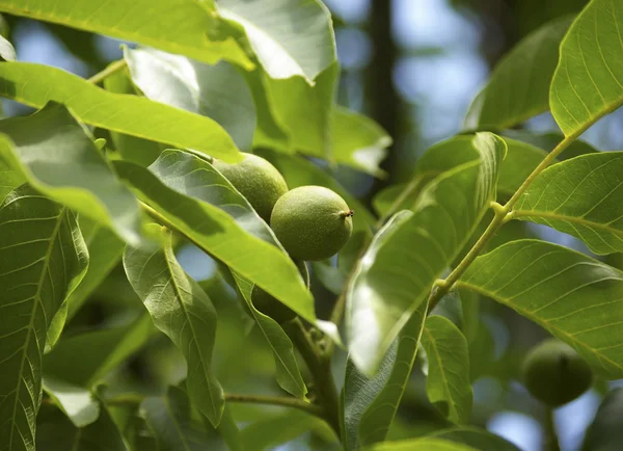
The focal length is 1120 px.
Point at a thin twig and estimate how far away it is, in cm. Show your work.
Pixel: (107, 71)
Opposite edges: (89, 82), (125, 60)
Apparent span = sqrt((125 - 89)^2 + (82 - 60)^2) = 42 px
Physical span ≈ 2.3 cm
Depth = focal length * physical span / apparent span = 1120 * 2.3 / 42 = 61.3 cm
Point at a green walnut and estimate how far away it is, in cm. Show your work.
Pixel: (312, 222)
Opposite edges: (271, 215), (352, 229)
Apparent span = sqrt((352 - 271)^2 + (229 - 215)^2) = 82 px
Physical span ≈ 4.1 cm
Depth = focal length * physical span / apparent span = 1120 * 4.1 / 82 = 56.0 cm
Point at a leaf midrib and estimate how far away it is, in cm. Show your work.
Pixel: (191, 327)
Opposite edges: (168, 246), (216, 417)
Apparent span = sqrt((216 - 168)^2 + (417 - 246)^2) = 178 px
Physical span ≈ 8.7 cm
Depth = focal length * physical span / apparent span = 1120 * 8.7 / 178 = 54.7 cm
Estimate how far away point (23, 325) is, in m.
0.527
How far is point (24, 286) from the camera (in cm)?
52.4
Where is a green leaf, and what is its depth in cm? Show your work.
Pixel: (420, 268)
Opposite edges: (349, 349), (498, 139)
Apparent span = sqrt((498 - 349)^2 + (349 - 139)^2) = 257 px
Physical span ≈ 10.1 cm
Depth = focal length * physical span / apparent span = 1120 * 10.1 / 257 = 44.0 cm
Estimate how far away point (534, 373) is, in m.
0.687
